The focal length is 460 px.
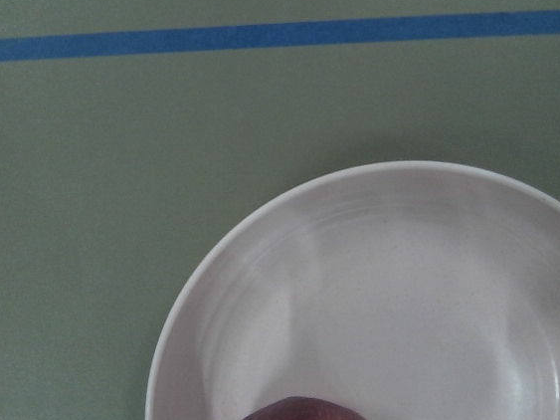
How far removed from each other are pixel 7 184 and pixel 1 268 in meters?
0.037

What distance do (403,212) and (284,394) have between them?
0.297ft

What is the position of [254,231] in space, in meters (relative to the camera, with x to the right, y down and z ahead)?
(-0.010, 0.008, 0.179)

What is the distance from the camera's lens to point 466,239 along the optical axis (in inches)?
7.41

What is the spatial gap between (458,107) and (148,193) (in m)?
0.136

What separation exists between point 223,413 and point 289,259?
72 mm

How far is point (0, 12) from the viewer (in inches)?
7.90

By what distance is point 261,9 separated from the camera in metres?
0.197

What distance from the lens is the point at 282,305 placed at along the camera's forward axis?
192 mm

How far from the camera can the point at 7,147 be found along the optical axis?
201 millimetres

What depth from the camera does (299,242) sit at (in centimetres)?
18.9

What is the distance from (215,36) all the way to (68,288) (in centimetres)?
12.7

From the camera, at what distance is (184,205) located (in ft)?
0.654

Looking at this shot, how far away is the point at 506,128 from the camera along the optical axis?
195mm

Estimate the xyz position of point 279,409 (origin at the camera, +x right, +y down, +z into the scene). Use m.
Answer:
(0.000, 0.071, 0.163)

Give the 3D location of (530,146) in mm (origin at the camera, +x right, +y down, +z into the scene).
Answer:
(104, -26, 195)

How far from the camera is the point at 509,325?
7.50 inches

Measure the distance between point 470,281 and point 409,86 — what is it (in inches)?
3.34
